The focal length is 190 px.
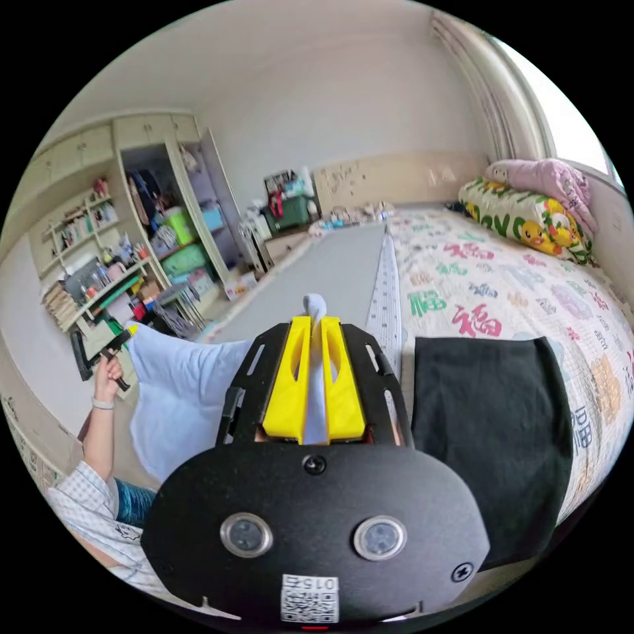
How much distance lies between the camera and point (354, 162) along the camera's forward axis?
6.868 feet

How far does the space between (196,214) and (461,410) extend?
142.56 inches

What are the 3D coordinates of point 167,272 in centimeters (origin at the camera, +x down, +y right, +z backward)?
(-74.3, -230.2, -232.6)

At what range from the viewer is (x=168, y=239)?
221.1cm

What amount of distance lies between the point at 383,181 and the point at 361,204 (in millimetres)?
483

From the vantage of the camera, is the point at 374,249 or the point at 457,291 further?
the point at 374,249

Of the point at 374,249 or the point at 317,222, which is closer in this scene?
the point at 374,249

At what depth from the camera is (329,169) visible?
2240 mm

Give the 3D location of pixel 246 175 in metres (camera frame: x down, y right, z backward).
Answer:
(-2.491, -1.177, -2.525)

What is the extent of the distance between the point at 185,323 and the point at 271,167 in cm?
276.5

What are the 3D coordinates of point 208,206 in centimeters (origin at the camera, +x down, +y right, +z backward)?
(-218.5, -205.1, -286.2)

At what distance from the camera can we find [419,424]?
277mm

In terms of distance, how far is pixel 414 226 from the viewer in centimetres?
138.5

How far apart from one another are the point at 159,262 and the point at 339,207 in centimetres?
279.9

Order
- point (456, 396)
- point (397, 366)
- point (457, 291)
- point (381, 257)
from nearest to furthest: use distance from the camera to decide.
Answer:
point (456, 396), point (397, 366), point (457, 291), point (381, 257)

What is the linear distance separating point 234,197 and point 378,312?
11.547 feet

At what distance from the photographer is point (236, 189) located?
269.9cm

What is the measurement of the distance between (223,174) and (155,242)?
169.2cm

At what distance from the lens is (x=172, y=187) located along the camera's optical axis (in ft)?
7.35

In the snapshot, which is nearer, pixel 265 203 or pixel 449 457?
pixel 449 457

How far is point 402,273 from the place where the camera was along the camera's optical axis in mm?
782

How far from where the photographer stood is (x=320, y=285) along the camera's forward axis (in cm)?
86.1

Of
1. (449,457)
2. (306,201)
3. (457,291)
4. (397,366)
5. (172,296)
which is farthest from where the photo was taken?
(306,201)
